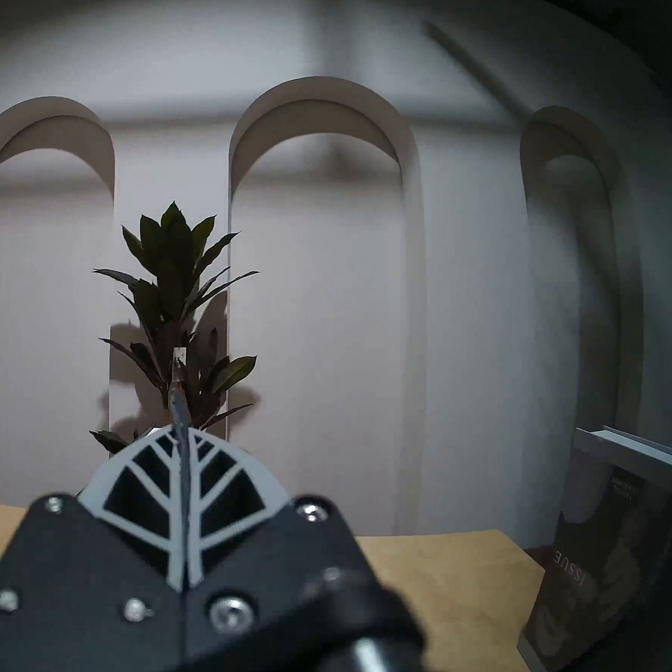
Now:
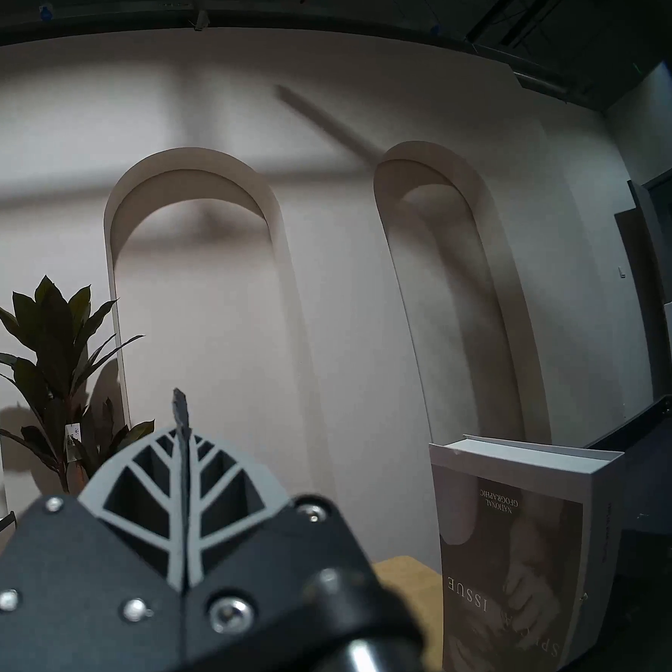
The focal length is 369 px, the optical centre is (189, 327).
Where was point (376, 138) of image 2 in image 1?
[526, 96]
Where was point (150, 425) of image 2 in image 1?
[250, 361]
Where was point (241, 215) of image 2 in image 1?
[374, 156]
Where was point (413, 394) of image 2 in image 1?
[523, 376]
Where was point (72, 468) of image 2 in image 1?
[175, 388]
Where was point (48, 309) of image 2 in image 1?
[172, 235]
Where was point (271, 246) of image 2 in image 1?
[402, 194]
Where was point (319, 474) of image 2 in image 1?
[408, 438]
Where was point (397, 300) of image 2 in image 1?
[526, 274]
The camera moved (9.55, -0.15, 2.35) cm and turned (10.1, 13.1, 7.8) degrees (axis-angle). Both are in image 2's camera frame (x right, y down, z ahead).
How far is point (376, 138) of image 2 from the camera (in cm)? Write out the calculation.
Match in image 1: (526, 96)
Lens distortion: too large to triangulate
Depth ~ 177.5 cm
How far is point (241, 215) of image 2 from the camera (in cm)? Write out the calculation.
Match in image 1: (374, 156)
Lens distortion: too large to triangulate
Depth ~ 183.8 cm
